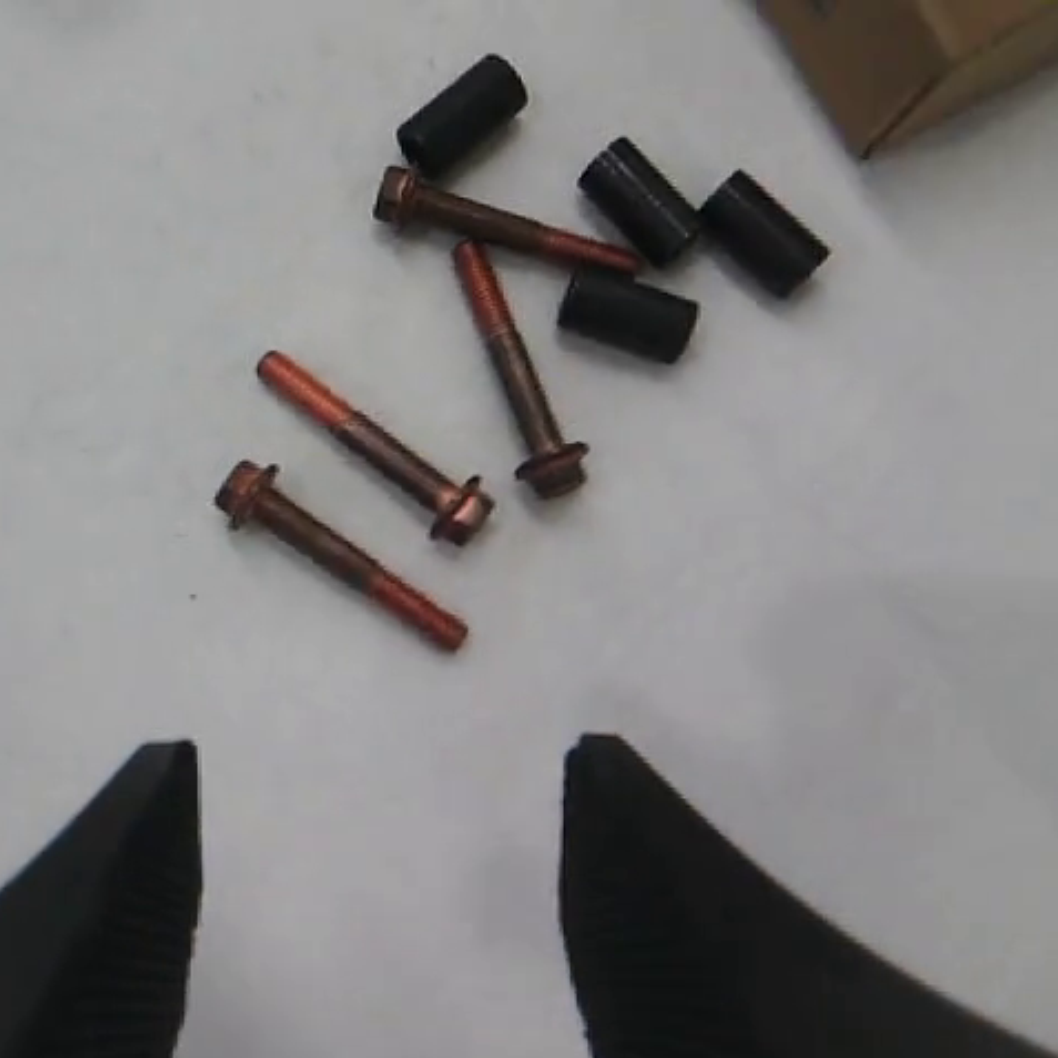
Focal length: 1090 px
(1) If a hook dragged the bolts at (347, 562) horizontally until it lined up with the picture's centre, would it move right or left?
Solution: right
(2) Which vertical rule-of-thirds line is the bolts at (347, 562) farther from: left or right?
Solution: right
